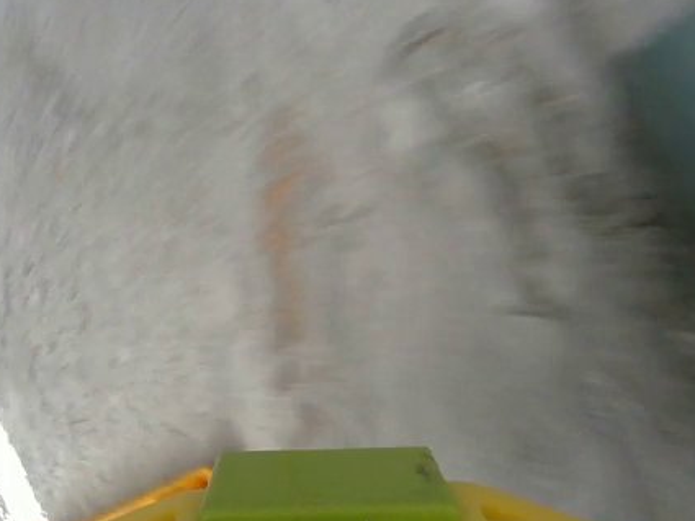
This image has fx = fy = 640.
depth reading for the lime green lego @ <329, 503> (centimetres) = 7.3
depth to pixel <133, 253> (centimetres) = 18.7
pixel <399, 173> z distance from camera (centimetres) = 20.3
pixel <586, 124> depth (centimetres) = 21.5
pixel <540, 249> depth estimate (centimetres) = 20.7
